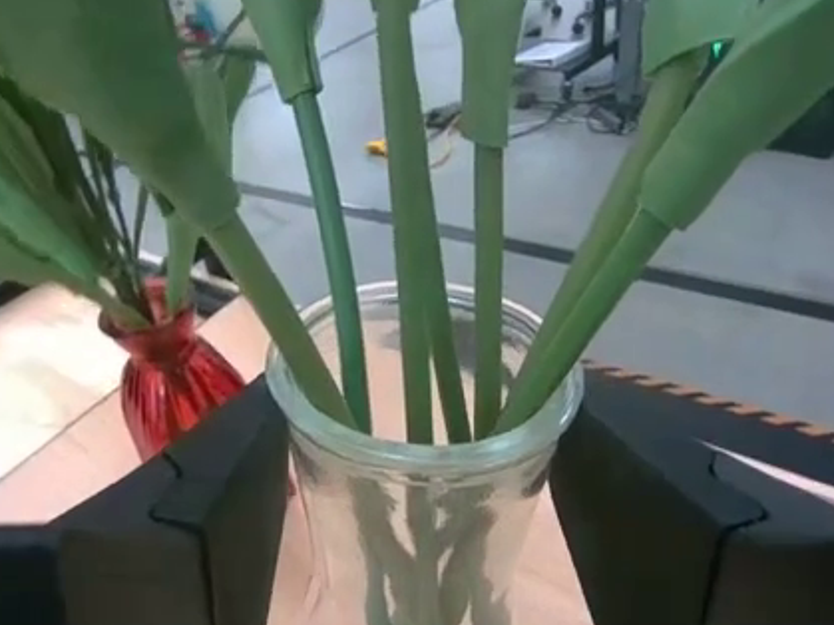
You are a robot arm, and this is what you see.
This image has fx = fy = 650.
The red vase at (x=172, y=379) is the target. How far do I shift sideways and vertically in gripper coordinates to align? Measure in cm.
8.0 cm left, 6.5 cm down
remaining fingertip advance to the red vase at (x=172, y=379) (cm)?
About 12.3 cm
